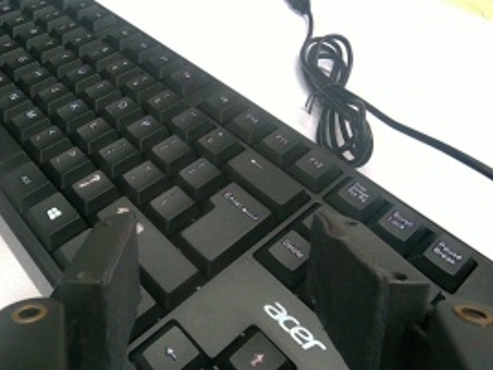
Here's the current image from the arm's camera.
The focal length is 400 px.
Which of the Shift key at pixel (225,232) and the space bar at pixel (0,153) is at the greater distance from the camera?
the space bar
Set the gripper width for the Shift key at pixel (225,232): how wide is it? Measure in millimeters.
approx. 20 millimetres
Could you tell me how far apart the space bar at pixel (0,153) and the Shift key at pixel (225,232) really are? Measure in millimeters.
approx. 108 millimetres
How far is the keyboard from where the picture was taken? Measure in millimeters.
approx. 184 millimetres
